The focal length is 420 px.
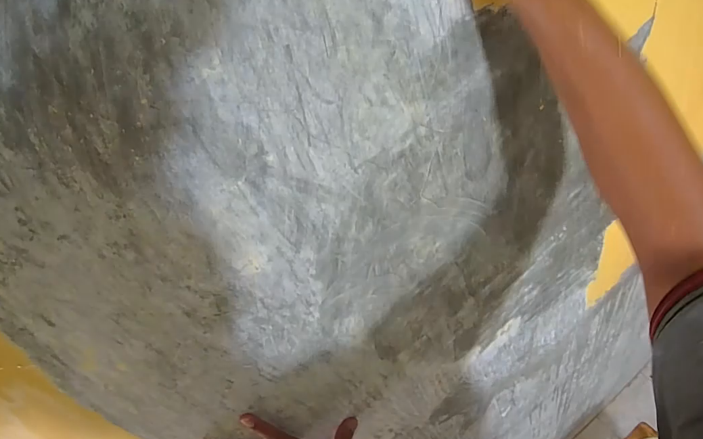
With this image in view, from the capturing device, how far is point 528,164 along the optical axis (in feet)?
1.24

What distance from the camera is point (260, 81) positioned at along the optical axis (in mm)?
229

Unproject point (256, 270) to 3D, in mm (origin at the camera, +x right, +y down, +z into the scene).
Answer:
(-71, 37, 297)

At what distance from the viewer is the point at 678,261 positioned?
0.22m

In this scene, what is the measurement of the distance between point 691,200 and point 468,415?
58.9cm

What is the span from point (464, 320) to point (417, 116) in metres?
0.28

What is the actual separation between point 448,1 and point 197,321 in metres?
0.29

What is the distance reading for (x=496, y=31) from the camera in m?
0.28

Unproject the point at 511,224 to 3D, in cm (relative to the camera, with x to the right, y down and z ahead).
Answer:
(16.8, 0.5, 41.5)

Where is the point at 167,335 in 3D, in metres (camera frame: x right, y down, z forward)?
(-0.144, 0.085, 0.286)

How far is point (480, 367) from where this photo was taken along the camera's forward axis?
1.859 ft

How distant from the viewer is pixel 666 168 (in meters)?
0.21

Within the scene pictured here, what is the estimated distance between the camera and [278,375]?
367 mm

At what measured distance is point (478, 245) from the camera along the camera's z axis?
0.40m

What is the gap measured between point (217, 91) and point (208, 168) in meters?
0.05

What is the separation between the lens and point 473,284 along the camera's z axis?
0.44 meters

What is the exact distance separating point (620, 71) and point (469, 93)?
0.12 metres
